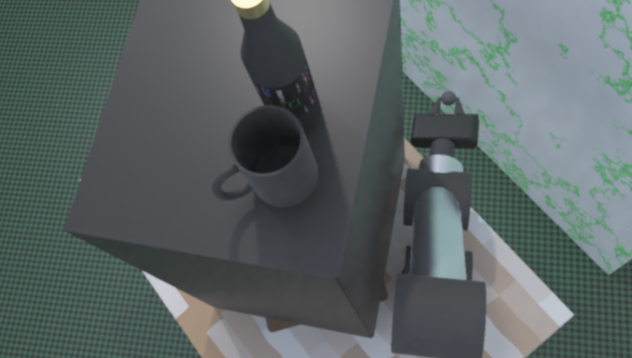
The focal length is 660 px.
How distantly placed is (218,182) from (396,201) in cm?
71.6

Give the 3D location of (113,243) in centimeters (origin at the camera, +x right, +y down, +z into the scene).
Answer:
(-23.6, 7.5, 77.0)

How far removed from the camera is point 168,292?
52.94 inches

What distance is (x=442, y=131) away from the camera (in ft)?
4.076

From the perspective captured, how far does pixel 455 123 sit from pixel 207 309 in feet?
2.000

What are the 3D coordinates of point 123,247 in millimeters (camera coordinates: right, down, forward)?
(-230, 82, 788)

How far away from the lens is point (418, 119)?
1273 millimetres

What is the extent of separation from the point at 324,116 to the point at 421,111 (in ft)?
4.721

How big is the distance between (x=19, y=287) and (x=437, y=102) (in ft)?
5.102

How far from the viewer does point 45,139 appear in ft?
7.593

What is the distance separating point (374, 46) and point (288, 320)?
65.6cm

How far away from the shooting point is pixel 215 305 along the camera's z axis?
1268 mm

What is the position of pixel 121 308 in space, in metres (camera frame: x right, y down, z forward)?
(-0.609, 0.407, 2.072)

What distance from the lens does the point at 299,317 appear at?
1148 millimetres

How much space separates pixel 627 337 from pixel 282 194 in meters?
1.522

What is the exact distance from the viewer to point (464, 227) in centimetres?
115.6

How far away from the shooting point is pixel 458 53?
173.7 cm

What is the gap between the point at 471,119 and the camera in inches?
48.86
